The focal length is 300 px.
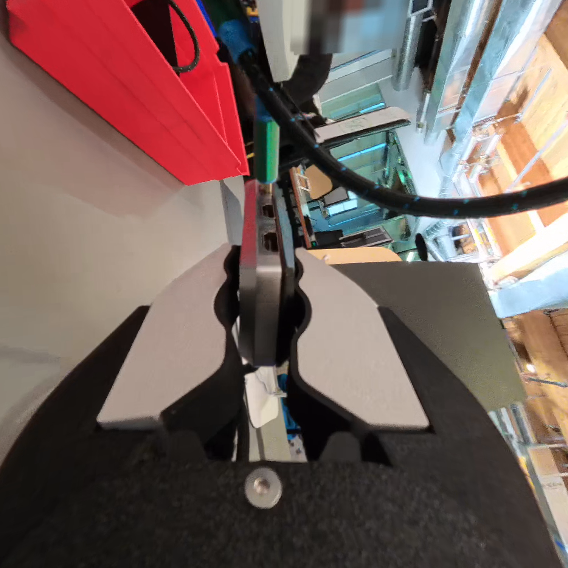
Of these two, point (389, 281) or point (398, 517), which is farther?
point (389, 281)

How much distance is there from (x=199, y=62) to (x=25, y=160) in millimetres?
378

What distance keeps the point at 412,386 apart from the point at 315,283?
0.04 metres

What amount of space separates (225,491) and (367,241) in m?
2.11

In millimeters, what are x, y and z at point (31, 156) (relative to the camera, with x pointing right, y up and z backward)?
(-195, 99, -221)

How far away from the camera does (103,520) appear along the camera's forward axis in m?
0.04

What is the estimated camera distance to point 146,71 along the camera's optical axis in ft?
0.86

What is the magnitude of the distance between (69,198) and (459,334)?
646 mm

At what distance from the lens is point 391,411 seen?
6.7cm

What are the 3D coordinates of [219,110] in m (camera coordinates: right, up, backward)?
(-0.105, 0.284, -0.484)

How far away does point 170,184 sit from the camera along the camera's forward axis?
0.43 m

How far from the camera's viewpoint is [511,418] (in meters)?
5.02

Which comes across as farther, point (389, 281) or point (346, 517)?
point (389, 281)

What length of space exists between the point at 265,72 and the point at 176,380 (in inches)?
4.32

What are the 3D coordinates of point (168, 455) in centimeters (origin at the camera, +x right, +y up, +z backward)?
(-2.2, -3.3, -5.8)

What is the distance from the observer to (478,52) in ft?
12.85

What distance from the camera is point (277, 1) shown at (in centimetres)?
8.8

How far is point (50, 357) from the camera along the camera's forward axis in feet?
0.66

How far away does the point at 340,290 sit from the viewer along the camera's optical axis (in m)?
0.10
